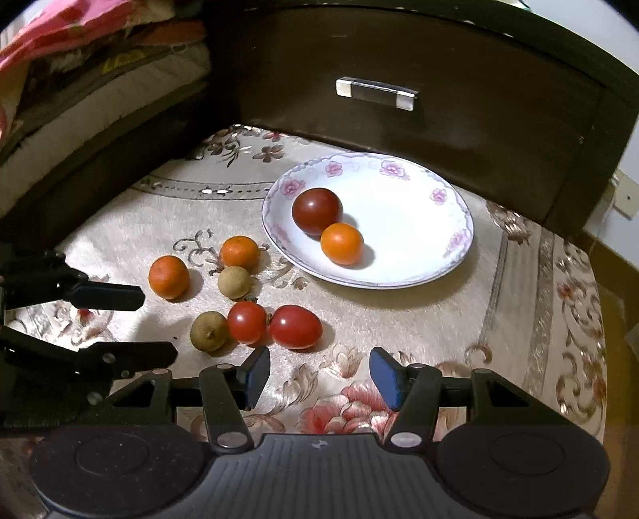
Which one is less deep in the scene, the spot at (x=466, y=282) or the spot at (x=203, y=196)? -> The spot at (x=466, y=282).
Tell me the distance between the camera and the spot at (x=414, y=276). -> 8.4 in.
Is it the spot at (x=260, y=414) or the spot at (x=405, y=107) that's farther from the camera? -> The spot at (x=405, y=107).
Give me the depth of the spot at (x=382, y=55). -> 9.3 in.
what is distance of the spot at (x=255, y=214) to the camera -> 11.2 in.
